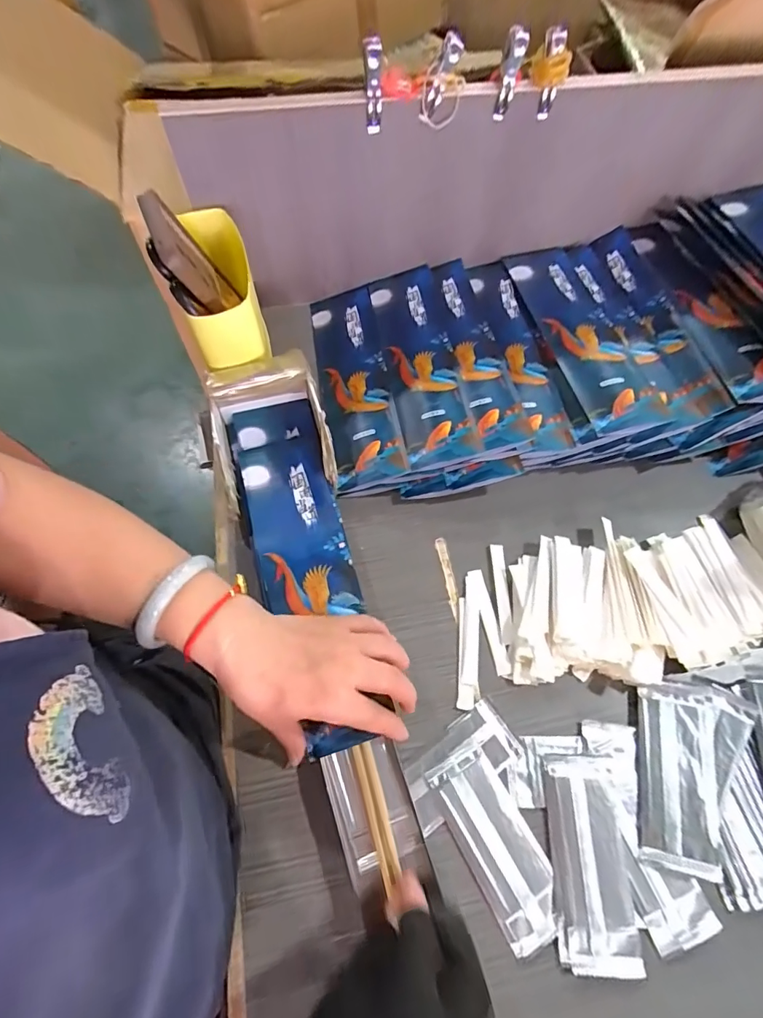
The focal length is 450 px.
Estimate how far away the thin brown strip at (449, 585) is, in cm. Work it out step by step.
Opposite edges: (436, 538), (457, 622)
Physical size ≈ 8.0 cm
Size in the image = √((457 - 436)² + (622 - 538)²) = 87 px
Distance = focal length × physical size / size in the image = 450 × 8.0 / 87 = 41.4 cm
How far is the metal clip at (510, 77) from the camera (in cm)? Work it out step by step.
Opposite edges: (522, 25), (495, 121)
Physical size ≈ 8.7 cm
Size in the image = √((522 - 495)² + (121 - 25)²) = 100 px
Distance = focal length × physical size / size in the image = 450 × 8.7 / 100 = 39.1 cm
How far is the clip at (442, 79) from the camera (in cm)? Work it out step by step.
Opposite edges: (457, 32), (432, 128)
Physical size ≈ 8.6 cm
Size in the image = √((457 - 432)² + (128 - 32)²) = 99 px
Distance = focal length × physical size / size in the image = 450 × 8.6 / 99 = 39.1 cm
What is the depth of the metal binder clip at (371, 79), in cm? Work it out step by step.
Opposite edges: (373, 35), (372, 135)
Physical size ≈ 8.7 cm
Size in the image = √((373 - 372)² + (135 - 35)²) = 100 px
Distance = focal length × physical size / size in the image = 450 × 8.7 / 100 = 39.1 cm
